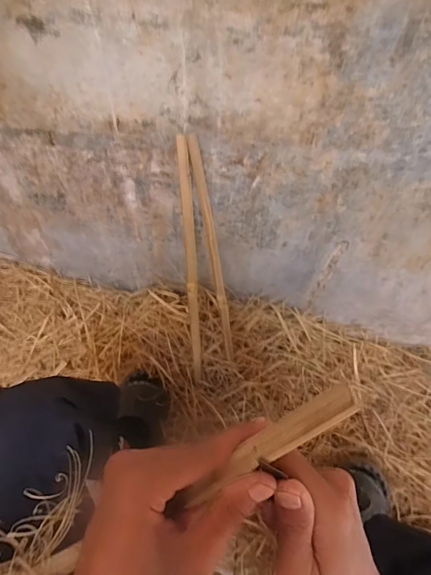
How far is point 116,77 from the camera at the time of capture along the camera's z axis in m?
0.54

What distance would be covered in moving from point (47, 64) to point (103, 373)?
0.68 m

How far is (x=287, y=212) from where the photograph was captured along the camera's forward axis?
0.72 metres

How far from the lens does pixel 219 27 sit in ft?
1.58

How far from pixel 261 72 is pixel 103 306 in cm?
68.7

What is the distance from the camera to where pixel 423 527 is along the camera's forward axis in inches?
32.97

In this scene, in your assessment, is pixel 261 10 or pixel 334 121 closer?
pixel 261 10

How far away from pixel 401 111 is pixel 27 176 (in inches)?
25.07

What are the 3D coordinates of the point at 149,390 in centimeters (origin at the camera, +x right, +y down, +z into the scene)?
(-15.4, 23.9, 89.5)

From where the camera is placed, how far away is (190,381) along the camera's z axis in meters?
0.88

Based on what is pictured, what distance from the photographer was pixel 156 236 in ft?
2.70

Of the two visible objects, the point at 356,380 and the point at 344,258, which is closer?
the point at 344,258

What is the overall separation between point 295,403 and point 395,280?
1.125 feet

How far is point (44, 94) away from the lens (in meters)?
0.58

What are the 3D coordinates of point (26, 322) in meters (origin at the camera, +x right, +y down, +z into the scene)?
(-0.500, 0.093, 1.007)

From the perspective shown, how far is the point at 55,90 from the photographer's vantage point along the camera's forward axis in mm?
573

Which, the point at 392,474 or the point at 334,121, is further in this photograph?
the point at 392,474

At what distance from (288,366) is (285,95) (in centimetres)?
58.3

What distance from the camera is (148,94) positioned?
0.56 metres

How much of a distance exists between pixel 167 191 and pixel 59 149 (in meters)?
0.20

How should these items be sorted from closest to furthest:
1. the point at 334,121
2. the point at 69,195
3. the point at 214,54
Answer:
the point at 214,54 < the point at 334,121 < the point at 69,195

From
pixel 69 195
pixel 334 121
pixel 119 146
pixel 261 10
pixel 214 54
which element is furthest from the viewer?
pixel 69 195

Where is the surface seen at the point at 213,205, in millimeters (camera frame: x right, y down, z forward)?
(-4, -153, 725)
